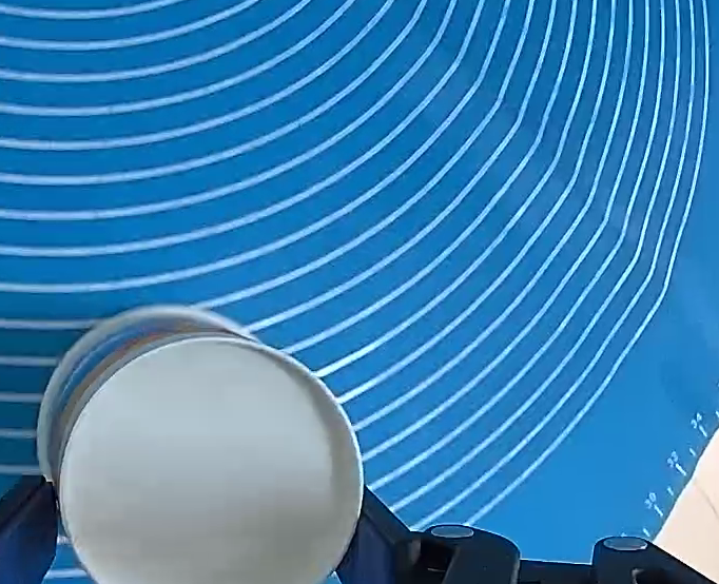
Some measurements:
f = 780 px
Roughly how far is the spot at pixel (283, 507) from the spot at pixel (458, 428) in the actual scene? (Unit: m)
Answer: Best guess: 0.140m.
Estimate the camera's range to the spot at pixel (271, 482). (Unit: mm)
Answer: Roughly 116mm from the viewpoint.
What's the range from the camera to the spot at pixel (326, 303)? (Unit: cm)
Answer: That's 23.1cm.
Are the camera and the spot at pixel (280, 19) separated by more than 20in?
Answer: No
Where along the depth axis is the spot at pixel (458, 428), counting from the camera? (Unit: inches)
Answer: That's 9.8in.
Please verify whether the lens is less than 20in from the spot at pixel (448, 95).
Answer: Yes
